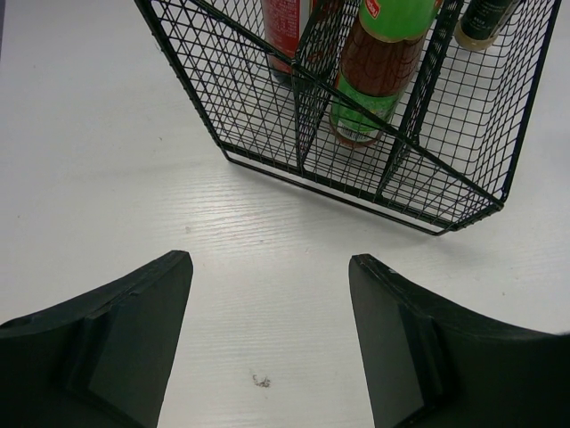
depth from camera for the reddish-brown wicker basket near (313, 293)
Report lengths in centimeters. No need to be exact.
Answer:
not in the image
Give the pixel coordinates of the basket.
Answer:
(267, 134)
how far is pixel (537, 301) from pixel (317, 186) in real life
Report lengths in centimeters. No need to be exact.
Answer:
23
